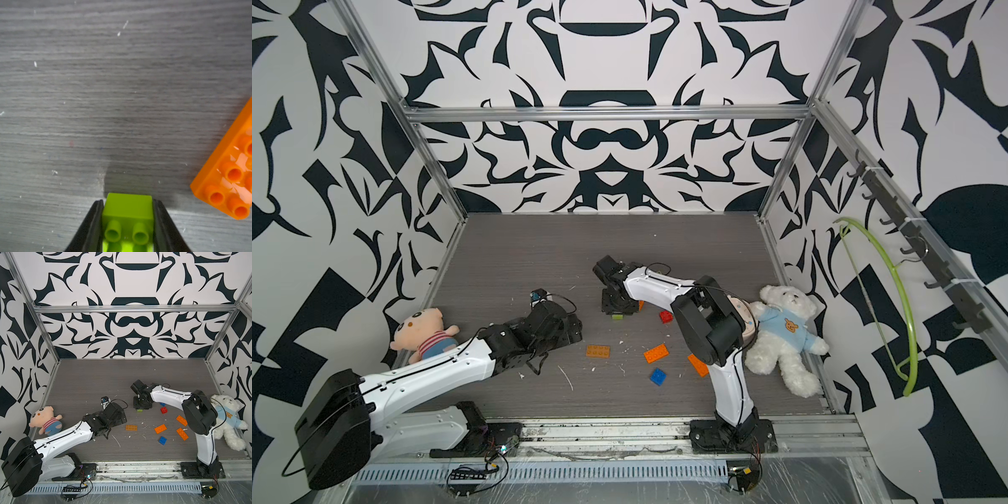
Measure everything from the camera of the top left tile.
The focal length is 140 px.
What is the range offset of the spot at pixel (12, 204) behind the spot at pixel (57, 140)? 0.020 meters
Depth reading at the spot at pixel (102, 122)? 0.093 meters
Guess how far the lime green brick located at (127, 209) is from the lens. 0.083 meters
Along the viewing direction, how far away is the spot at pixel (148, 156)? 0.093 meters
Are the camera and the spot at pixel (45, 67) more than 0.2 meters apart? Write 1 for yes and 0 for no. 0
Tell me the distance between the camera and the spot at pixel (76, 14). 0.082 meters
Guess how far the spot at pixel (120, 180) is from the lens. 0.100 meters
